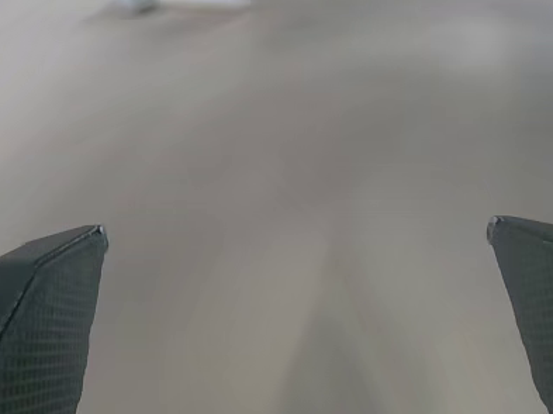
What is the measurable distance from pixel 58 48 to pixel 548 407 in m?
0.31

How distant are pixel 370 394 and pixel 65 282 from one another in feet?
0.27

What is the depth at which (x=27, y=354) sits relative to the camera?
0.215ft

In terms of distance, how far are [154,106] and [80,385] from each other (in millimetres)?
189

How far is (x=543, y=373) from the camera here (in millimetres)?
86

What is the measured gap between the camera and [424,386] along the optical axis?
13.3 cm

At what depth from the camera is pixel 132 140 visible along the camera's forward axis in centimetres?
22.8

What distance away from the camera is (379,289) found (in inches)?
6.24

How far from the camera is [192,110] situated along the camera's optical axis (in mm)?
250

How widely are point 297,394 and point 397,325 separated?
3.5cm

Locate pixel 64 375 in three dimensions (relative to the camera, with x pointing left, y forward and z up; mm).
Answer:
(30, 76, -24)

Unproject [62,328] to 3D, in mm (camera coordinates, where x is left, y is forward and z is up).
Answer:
(30, 77, -17)

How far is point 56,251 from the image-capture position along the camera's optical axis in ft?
0.26

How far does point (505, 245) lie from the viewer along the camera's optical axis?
98mm

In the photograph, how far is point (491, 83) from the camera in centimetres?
27.5

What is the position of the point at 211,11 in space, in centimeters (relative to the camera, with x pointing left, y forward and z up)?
(4.2, 35.9, 12.5)
